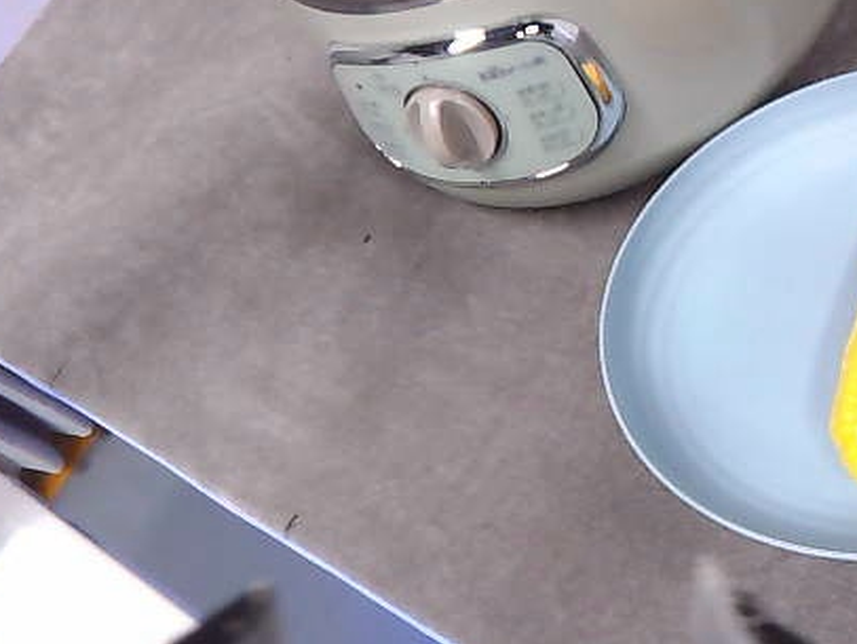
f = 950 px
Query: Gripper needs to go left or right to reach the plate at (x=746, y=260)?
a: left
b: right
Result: b
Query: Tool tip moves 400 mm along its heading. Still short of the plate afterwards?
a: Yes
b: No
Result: b
